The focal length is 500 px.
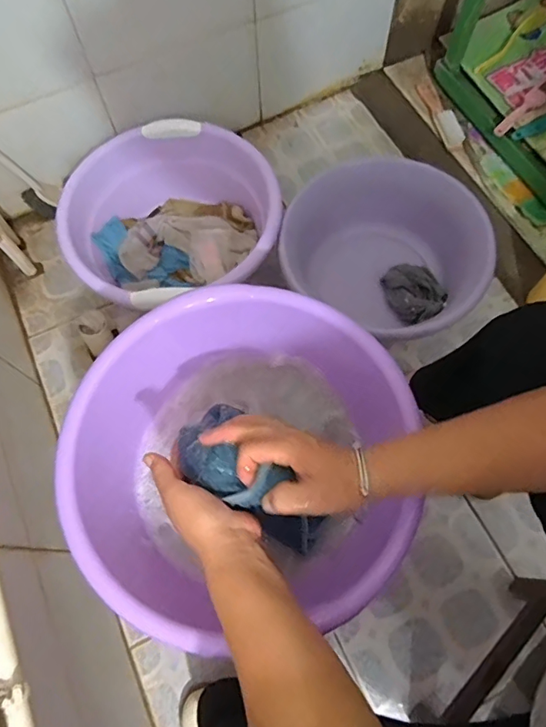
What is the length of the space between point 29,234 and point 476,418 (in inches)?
39.49

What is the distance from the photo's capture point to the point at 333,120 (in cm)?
112.0

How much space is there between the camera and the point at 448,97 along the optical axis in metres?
1.097

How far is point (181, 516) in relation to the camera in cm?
41.3

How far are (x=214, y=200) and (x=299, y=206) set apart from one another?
17.9cm

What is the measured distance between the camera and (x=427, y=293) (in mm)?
923

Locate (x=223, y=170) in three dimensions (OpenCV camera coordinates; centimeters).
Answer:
(-9.7, -37.7, 97.5)

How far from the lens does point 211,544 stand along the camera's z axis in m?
0.399

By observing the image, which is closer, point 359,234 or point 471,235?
point 471,235

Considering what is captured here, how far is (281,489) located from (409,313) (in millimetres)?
599

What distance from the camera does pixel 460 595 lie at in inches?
30.91

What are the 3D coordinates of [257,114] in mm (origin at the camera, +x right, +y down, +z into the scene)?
(-35, -560, 1123)

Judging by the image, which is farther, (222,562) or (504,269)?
(504,269)

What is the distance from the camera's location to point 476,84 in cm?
106.6

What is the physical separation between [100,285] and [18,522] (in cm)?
38.2

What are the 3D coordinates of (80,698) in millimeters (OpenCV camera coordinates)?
(-219, 382, 568)

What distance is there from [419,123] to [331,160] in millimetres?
214

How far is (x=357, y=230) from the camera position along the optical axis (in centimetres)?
103.3

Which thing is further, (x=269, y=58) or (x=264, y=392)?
(x=269, y=58)

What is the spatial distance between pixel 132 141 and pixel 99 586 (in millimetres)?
802

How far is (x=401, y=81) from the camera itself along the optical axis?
1.129 metres

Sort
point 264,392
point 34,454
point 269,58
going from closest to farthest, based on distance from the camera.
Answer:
point 264,392, point 34,454, point 269,58

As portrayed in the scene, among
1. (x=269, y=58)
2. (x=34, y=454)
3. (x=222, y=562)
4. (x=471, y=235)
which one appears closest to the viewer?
(x=222, y=562)
